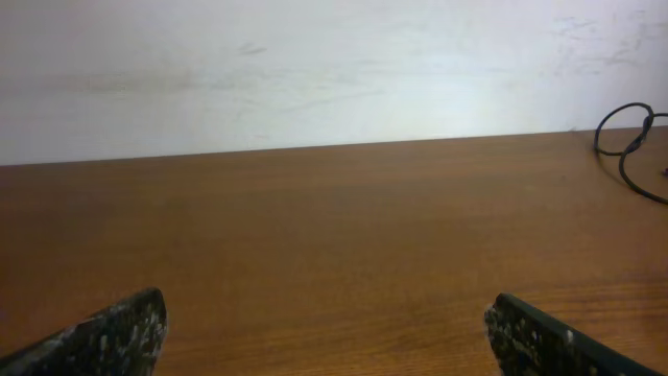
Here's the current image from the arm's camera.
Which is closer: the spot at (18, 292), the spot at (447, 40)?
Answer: The spot at (18, 292)
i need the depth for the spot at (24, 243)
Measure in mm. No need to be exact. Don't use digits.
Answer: Three hundred ninety-one millimetres
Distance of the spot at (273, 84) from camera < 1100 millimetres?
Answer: Yes
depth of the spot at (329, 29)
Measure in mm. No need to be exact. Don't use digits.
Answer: Five hundred thirty-eight millimetres
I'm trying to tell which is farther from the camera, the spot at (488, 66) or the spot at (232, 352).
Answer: The spot at (488, 66)
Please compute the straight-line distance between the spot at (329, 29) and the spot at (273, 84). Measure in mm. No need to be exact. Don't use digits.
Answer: One hundred twenty-five millimetres
